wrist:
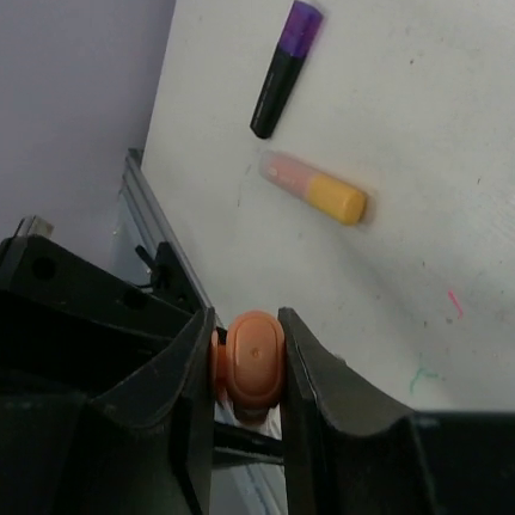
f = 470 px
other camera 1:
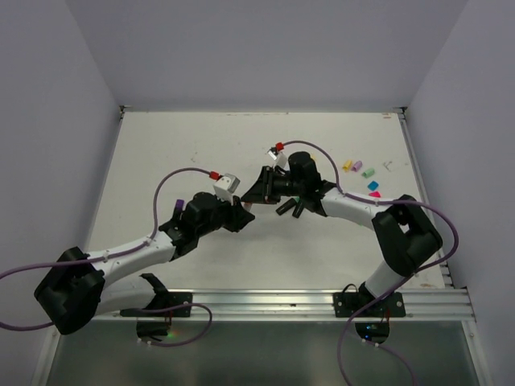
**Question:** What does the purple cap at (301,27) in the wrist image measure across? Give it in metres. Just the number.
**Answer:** 0.024

